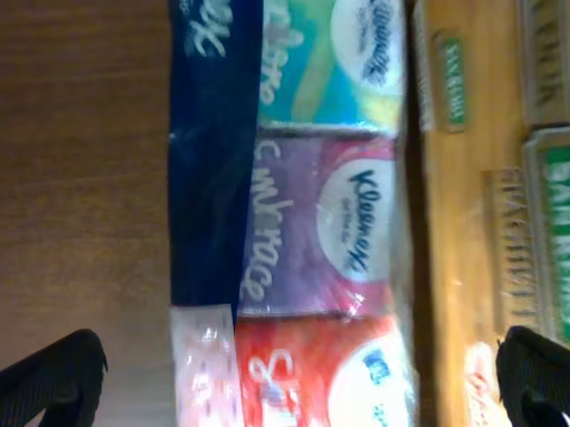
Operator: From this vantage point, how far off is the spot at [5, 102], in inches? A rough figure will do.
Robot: 7in
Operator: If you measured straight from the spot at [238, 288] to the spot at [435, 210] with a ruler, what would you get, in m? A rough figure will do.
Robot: 0.07m
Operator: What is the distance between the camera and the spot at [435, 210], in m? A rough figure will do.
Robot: 0.13m
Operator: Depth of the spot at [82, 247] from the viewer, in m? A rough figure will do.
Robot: 0.18m
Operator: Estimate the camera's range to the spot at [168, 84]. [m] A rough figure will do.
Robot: 0.17m
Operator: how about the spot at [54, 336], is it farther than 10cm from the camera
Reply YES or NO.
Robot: YES
